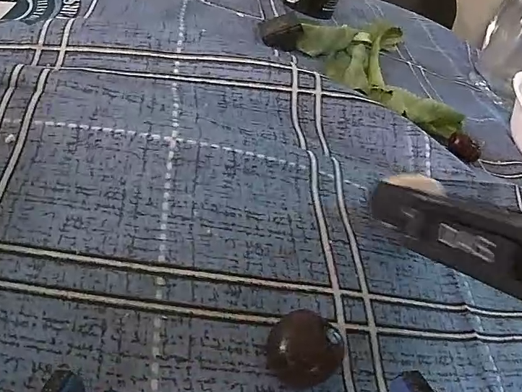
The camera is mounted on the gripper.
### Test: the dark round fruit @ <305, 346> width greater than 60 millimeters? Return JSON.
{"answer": false}

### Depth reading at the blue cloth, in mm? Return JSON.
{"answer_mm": 187}

